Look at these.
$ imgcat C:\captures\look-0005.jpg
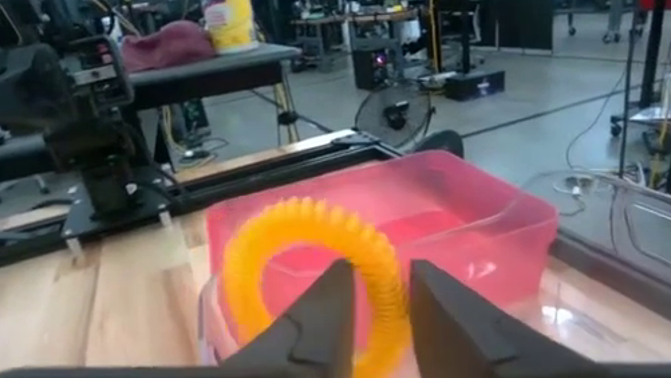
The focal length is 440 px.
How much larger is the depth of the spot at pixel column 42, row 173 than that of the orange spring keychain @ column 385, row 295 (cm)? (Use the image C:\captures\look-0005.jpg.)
73.3

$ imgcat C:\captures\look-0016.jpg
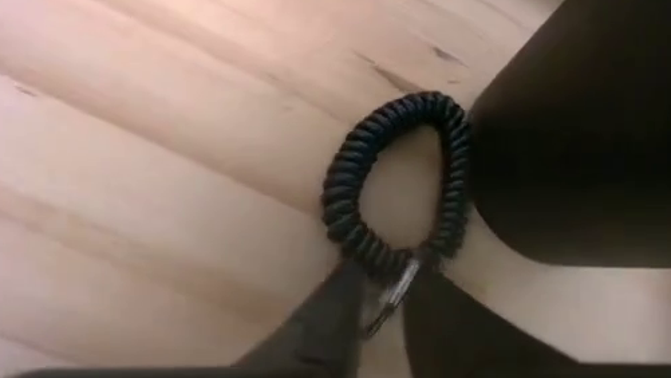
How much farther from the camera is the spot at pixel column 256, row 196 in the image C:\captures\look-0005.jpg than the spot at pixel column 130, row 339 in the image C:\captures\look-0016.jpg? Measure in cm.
32.7

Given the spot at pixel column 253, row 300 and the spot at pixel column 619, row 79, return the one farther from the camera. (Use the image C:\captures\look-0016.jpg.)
spot at pixel column 253, row 300

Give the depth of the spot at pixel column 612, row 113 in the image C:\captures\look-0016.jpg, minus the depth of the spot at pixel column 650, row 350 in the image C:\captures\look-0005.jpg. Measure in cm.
-18.6

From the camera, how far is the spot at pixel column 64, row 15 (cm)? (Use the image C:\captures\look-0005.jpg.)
40.9

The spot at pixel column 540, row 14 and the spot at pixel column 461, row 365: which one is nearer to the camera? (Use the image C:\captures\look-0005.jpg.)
spot at pixel column 461, row 365

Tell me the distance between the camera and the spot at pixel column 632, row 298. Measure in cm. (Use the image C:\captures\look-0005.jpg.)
31.0

